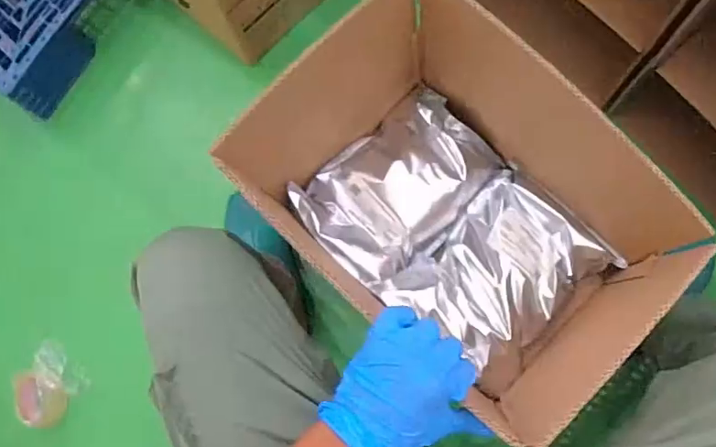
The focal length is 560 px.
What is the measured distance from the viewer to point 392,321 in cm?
43.0

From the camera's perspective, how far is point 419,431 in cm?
40.3

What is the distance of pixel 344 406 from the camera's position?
41.3 centimetres

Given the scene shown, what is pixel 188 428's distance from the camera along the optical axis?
42.6cm

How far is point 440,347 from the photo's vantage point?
424mm

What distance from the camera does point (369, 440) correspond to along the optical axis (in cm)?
39.6

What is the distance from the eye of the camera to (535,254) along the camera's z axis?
66.0cm
